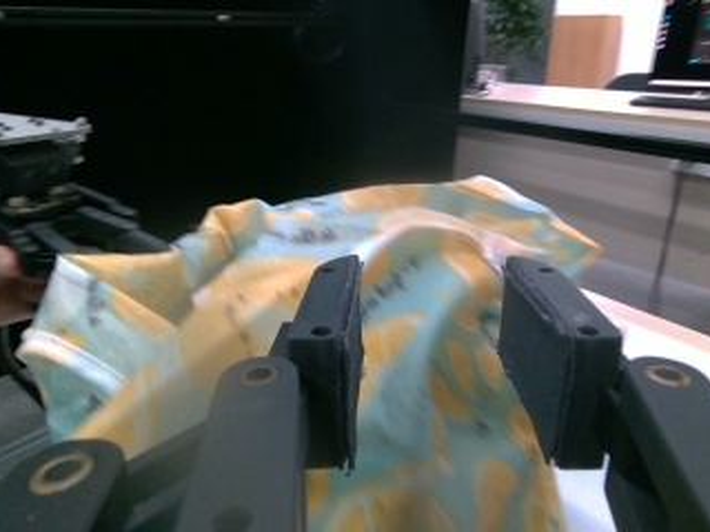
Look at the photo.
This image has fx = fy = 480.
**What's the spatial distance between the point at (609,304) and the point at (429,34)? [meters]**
1.173 meters or so.

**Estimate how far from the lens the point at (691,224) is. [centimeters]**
It's 134.6 centimeters away.

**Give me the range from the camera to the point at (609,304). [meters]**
Its depth is about 0.582 meters.

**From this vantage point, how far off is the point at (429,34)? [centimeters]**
146.8 centimeters.

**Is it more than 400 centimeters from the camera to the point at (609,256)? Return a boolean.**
false

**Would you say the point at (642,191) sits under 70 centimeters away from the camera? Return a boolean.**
false

